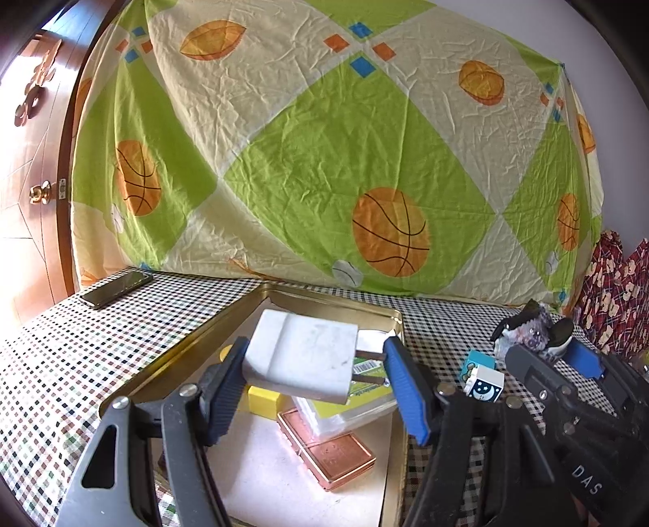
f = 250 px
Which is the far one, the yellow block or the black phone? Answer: The black phone.
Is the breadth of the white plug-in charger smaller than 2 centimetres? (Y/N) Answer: N.
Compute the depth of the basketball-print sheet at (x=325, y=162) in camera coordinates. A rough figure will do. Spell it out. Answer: Thirty-eight centimetres.
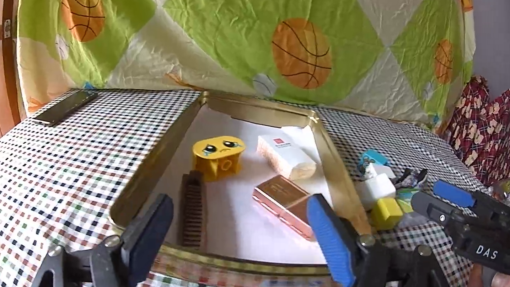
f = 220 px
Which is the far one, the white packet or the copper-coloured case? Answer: The white packet.
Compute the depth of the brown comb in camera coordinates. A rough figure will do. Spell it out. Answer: Seventeen centimetres.
